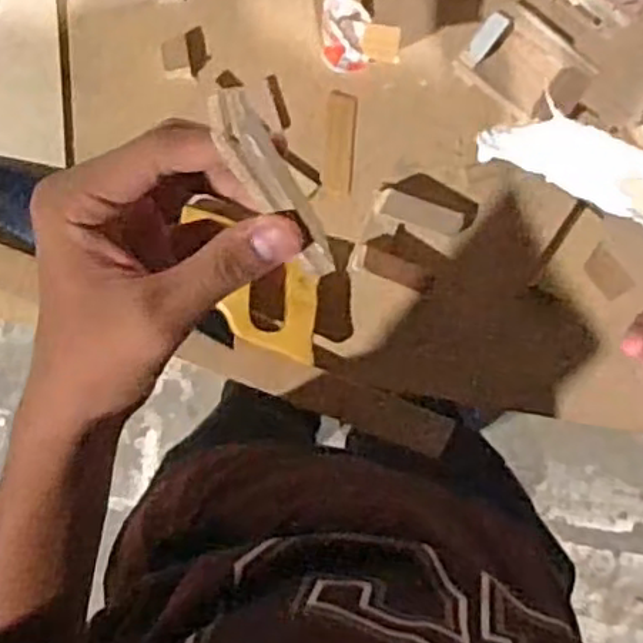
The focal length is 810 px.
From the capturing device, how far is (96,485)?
0.367 m

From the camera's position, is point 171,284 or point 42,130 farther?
point 42,130

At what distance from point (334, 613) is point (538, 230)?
425 millimetres

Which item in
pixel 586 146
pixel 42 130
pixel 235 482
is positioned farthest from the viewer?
pixel 42 130

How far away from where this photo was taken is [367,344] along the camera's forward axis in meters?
0.730

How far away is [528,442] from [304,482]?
1.027 metres

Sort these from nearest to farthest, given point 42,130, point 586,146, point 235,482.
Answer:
point 586,146 < point 235,482 < point 42,130

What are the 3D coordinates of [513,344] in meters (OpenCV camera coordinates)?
(0.167, 0.018, 0.748)

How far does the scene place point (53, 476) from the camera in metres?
0.326

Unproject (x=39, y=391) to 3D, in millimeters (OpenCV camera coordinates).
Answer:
(-112, 28, 312)

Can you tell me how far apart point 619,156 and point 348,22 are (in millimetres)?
441

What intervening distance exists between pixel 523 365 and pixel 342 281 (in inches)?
6.95

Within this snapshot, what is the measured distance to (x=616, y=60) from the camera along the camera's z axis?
0.730 m

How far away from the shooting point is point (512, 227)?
72.8cm

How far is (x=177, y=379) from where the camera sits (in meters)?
1.479

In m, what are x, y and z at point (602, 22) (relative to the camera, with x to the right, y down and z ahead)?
(0.237, -0.257, 0.709)

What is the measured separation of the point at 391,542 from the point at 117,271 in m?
0.254

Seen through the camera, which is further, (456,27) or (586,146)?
(456,27)

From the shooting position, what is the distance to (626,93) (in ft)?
2.413

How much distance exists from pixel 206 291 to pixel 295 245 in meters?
0.036

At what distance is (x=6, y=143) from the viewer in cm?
70.1

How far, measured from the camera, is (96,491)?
36.9 cm
